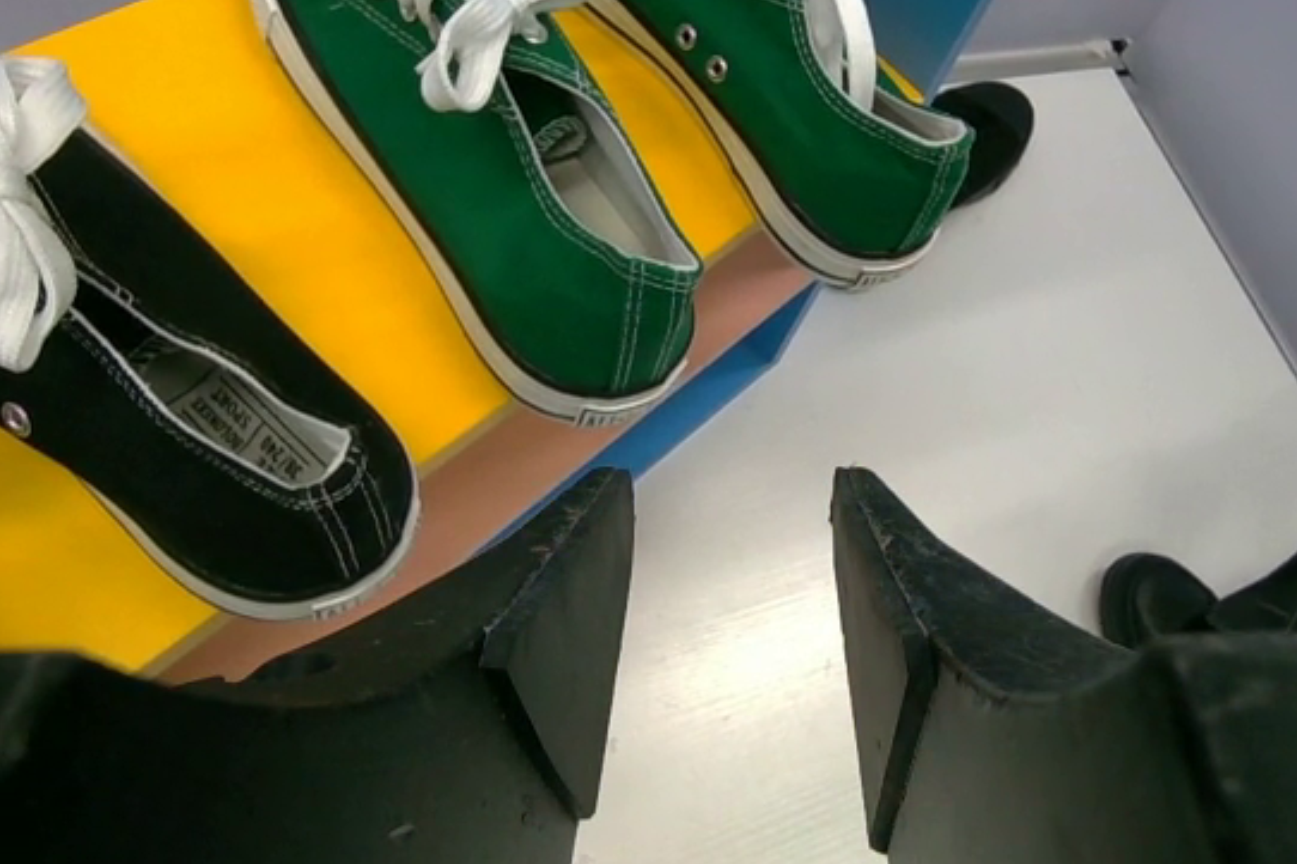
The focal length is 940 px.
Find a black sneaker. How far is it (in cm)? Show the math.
Pixel: (99, 384)
Edge pixels: (44, 451), (236, 277)
Span in pixels = √((236 − 44)² + (451 − 277)²) = 259 px
Actual span ≈ 6.3 cm
Depth = focal length × actual span / span in pixels = 940 × 6.3 / 259 = 22.9 cm
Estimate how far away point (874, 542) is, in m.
0.107
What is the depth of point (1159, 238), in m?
0.786
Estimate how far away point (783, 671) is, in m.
0.555
